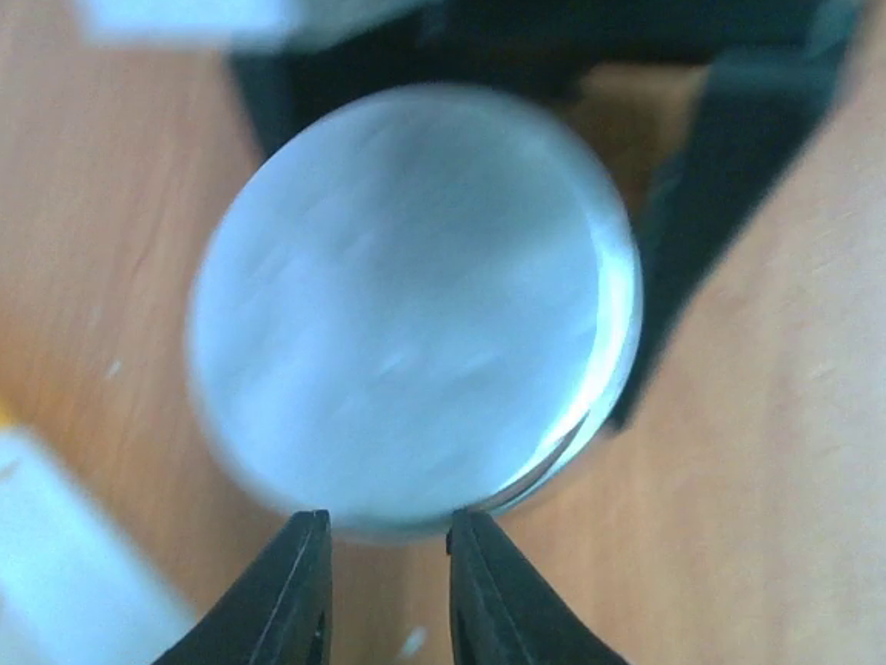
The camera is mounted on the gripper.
**To pick up the lid, how wide is it across?**
about 8.5 cm

**What's the camera depth reading for the lid?**
about 10.4 cm

